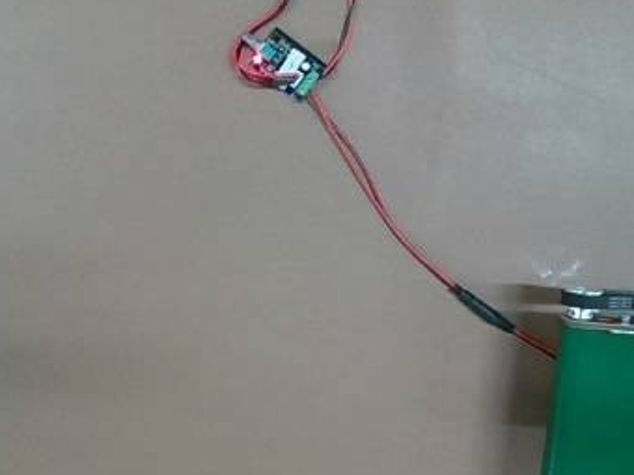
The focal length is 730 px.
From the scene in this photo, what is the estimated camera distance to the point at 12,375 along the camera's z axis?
1.844 ft

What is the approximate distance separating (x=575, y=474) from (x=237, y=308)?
0.280 m

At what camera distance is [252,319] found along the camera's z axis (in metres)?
0.576

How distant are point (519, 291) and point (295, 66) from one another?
252mm

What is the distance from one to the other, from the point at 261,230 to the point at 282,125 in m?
0.083

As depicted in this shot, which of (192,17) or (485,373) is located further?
(485,373)

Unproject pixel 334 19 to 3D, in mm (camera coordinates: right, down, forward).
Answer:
(12, -166, 557)

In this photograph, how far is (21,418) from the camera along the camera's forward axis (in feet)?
1.857

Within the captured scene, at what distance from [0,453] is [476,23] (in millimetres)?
511

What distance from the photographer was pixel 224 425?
0.583 metres

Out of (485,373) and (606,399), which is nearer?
(606,399)

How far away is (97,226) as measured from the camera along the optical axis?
0.557 metres

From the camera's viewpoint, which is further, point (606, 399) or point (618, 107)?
point (618, 107)

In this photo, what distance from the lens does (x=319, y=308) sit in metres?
0.580

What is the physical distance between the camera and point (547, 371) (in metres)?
0.603

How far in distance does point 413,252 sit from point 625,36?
23.3 cm

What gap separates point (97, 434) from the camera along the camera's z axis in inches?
22.58

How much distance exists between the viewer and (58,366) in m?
0.565

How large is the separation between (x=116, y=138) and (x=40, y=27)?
0.334 ft

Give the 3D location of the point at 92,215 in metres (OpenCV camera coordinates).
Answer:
(-0.177, -0.018, 0.555)

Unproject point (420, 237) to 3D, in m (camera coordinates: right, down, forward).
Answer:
(0.081, 0.000, 0.582)
